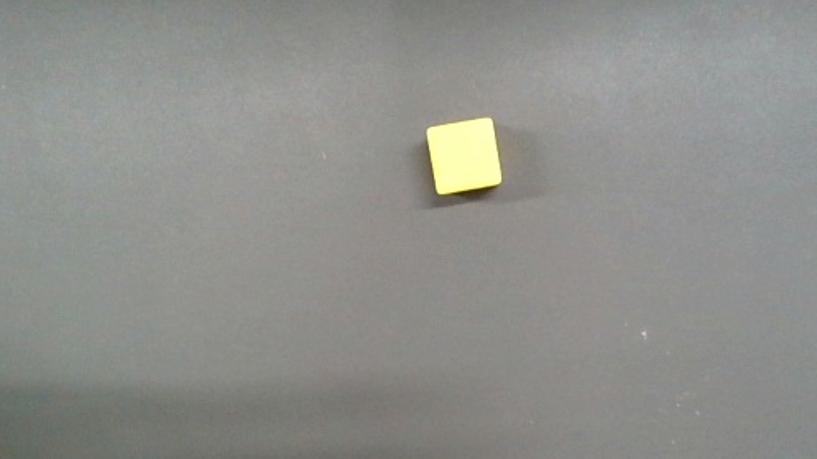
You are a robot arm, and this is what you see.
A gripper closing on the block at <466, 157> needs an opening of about 48 mm.
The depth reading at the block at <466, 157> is 469 mm.
